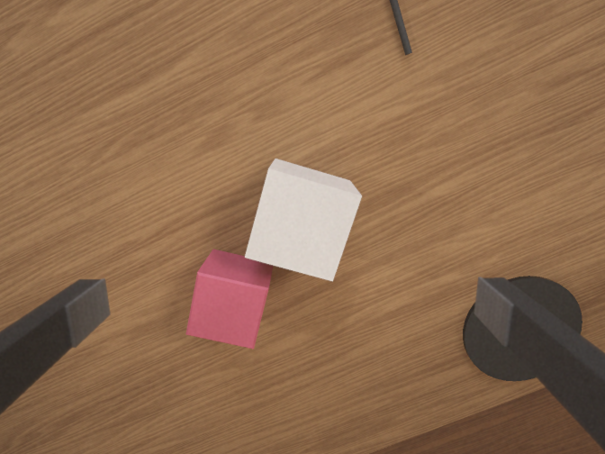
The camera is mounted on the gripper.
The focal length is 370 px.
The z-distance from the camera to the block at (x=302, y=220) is 21.2 cm.
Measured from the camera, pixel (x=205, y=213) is 26.6 cm away.
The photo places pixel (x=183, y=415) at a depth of 31.5 cm.
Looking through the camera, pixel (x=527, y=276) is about 27.8 cm away.
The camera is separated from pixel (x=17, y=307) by 28.7 cm.
